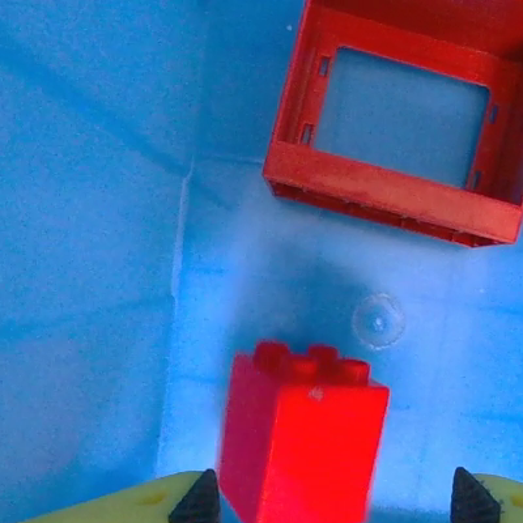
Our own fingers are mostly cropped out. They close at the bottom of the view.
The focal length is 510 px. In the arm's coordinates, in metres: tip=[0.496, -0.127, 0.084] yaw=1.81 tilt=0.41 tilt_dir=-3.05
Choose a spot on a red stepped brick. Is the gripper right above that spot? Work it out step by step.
Red stepped brick: at (305, 416)
Where the gripper would land: (329, 449)
Gap right in the picture ≈ -0.005 m
Gap up in the picture ≈ 0.008 m
Picture right, in the arm's axes = (cos(yaw), sin(yaw)) = (cos(1.81), sin(1.81)) = (-0.237, 0.972)
Picture up, in the arm's axes = (-sin(yaw), cos(yaw)) = (-0.972, -0.237)
Move = gap right × picture right + gap up × picture up = -0.005 × (-0.237, 0.972) + 0.008 × (-0.972, -0.237) = (-0.007, -0.007) m
Goal = tip + move = (0.496, -0.127) + (-0.007, -0.007) = (0.489, -0.134) m
Length of the move = √((-0.007)² + (-0.007)²) = 0.010 m
Lined up (within 0.02 m)? 0.010 < 0.02, so yes
